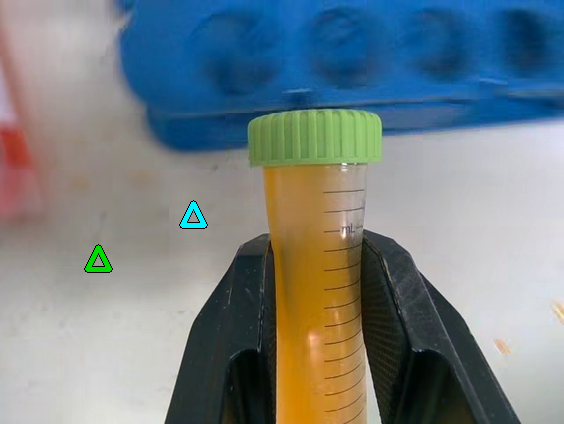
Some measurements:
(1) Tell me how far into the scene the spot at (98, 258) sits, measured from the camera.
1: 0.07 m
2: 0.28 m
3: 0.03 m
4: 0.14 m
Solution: 4
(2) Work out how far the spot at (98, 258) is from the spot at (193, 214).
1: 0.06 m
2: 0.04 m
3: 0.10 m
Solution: 2
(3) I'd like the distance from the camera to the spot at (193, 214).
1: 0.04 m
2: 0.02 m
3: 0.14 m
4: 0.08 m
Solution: 3
